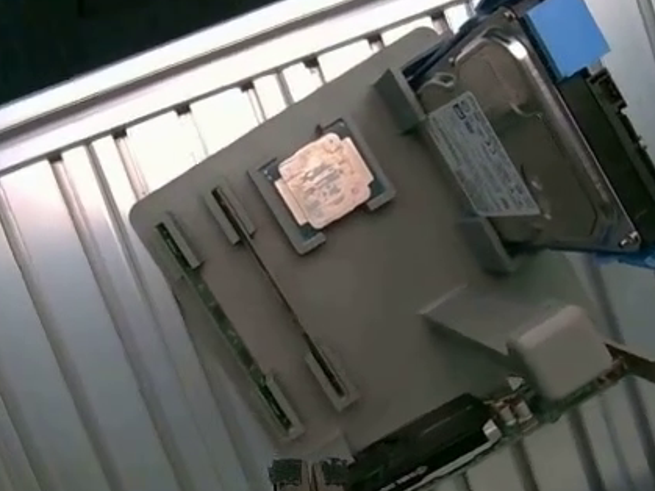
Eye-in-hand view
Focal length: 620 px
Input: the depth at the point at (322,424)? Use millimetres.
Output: 361 millimetres.
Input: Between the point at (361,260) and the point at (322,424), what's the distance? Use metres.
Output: 0.099 metres.
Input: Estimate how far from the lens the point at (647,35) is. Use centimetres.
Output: 39.0 centimetres.
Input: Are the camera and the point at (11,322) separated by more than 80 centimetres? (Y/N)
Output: N.
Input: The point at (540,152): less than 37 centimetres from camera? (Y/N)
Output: Y.
